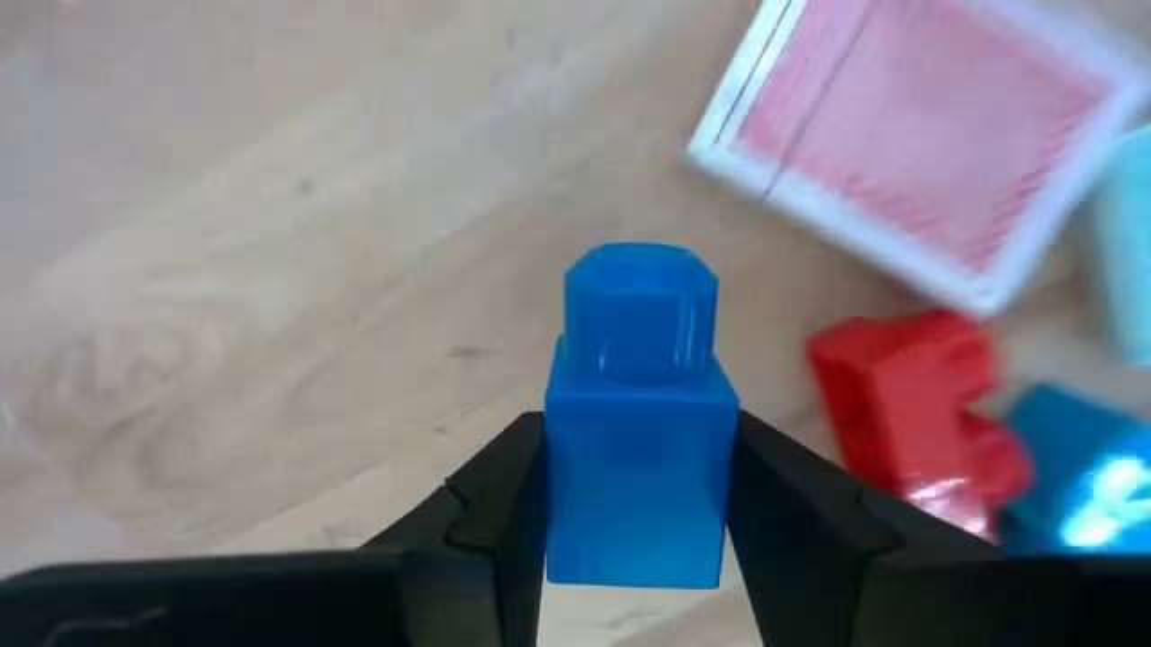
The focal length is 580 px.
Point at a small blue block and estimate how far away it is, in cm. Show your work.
Location: (641, 448)
Opposite edges: (634, 587), (649, 244)
Size in pixels = √((649 - 634)² + (587 - 244)²) = 343 px
Physical size ≈ 6.1 cm
Distance = focal length × physical size / size in pixels = 580 × 6.1 / 343 = 10.3 cm
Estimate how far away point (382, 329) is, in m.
0.168
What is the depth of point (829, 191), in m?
0.142
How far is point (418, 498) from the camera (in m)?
0.182
